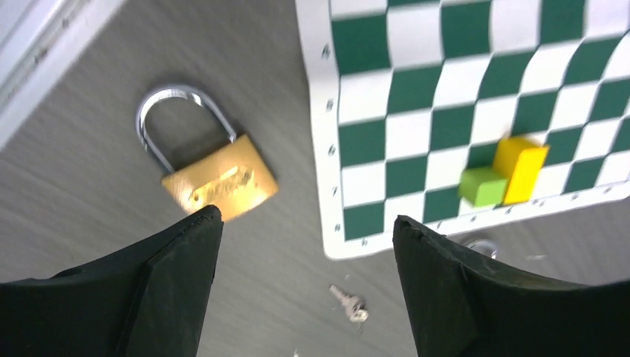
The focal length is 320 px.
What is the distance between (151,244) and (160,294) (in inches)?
0.69

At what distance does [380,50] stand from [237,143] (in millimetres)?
113

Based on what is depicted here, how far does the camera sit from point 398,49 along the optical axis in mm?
215

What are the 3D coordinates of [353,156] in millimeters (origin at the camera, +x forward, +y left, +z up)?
(249, -30, 18)

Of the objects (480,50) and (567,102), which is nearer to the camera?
(480,50)

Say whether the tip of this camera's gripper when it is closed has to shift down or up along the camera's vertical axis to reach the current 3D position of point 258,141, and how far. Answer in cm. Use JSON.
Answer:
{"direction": "up", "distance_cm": 4.5}

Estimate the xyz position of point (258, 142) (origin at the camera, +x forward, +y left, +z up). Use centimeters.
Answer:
(23.1, 4.1, 2.6)

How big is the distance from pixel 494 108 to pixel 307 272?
21.3cm

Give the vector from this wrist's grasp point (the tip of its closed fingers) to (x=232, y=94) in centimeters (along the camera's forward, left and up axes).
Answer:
(6.2, 5.1, 7.4)

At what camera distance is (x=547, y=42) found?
9.08 inches

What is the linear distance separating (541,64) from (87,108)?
32.0 cm

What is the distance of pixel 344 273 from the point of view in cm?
31.1

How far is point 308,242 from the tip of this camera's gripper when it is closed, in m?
0.140

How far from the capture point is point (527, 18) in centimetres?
22.2

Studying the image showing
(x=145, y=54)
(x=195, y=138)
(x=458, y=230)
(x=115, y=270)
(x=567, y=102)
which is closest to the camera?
(x=115, y=270)

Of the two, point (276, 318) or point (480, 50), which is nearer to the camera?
point (480, 50)

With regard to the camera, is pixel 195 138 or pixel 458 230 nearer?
pixel 195 138

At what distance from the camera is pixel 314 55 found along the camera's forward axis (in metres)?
0.206

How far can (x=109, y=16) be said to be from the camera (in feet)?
0.588

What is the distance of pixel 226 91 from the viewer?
210 millimetres

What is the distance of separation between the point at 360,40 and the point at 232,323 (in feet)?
0.916

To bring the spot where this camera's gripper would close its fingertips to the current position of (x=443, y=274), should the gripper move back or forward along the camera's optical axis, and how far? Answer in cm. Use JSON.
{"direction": "back", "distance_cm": 5.7}

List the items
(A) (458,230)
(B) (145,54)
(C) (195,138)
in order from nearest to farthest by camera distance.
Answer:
1. (B) (145,54)
2. (C) (195,138)
3. (A) (458,230)

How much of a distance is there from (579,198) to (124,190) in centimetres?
41.6

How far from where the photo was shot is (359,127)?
0.782ft

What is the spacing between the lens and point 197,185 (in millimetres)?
219

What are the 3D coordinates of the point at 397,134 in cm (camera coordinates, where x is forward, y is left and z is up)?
(24.8, -6.3, 3.4)
